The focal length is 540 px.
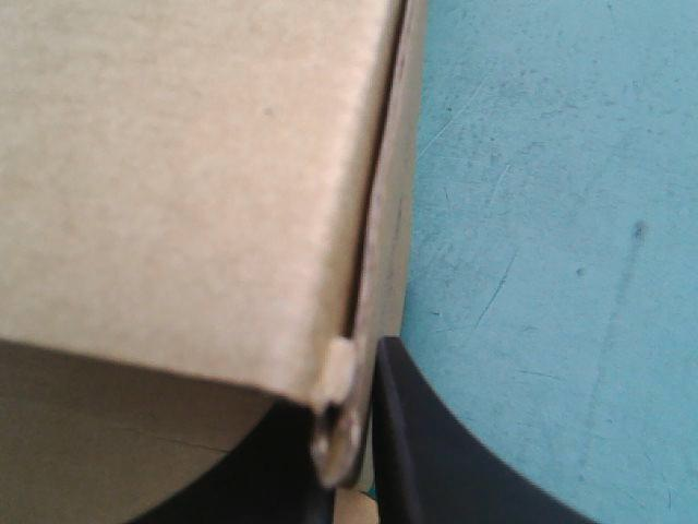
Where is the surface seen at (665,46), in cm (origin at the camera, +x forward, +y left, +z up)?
(31.3, -18.3, 10.9)

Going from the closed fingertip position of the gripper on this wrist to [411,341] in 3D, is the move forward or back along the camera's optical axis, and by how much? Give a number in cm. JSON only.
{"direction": "forward", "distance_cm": 14.3}

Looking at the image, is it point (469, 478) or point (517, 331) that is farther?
point (517, 331)

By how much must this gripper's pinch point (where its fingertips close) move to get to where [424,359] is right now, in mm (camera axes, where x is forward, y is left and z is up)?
(139, -36, -28)

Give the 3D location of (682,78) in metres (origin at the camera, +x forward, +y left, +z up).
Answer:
(0.303, -0.187, 0.088)

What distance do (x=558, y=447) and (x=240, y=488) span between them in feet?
0.704

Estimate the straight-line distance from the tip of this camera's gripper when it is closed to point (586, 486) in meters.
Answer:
0.169

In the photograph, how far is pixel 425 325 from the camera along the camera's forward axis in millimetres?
268

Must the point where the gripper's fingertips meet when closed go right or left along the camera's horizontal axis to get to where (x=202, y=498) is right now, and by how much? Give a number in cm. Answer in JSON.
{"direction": "left", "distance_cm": 1.8}

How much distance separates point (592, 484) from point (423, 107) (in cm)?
20.8

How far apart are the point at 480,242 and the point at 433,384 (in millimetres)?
77

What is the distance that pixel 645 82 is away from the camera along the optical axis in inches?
12.00

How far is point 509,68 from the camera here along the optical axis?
31.9 cm

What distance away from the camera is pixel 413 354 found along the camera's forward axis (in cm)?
26.3

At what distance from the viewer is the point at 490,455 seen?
0.076m

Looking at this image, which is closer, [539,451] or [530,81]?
[539,451]

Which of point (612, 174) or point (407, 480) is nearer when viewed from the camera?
point (407, 480)

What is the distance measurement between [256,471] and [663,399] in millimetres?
235

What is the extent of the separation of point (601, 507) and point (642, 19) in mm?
268

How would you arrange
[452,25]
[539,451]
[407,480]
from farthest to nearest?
[452,25], [539,451], [407,480]

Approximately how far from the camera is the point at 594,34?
12.65 inches

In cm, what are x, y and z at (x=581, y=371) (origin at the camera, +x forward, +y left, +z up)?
(25.2, -10.9, -6.3)

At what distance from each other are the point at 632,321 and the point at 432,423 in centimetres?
21.2

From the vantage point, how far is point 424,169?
30.0 cm

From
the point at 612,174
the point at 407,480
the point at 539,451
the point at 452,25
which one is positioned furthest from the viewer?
the point at 452,25

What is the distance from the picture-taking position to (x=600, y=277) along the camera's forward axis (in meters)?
0.267

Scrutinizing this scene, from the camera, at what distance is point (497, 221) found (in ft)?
0.932
